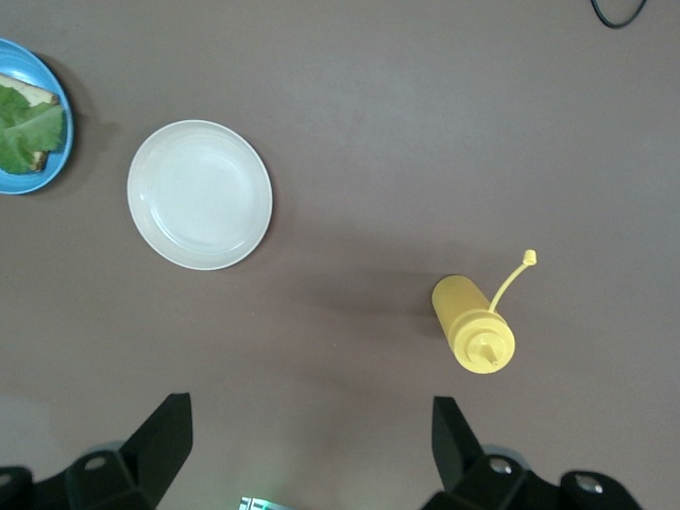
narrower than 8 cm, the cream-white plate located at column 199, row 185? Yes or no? No.
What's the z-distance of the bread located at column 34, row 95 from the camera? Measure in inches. 21.4 in.
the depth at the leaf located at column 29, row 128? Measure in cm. 53.7 cm.
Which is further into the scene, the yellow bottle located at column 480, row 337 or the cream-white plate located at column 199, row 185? The cream-white plate.
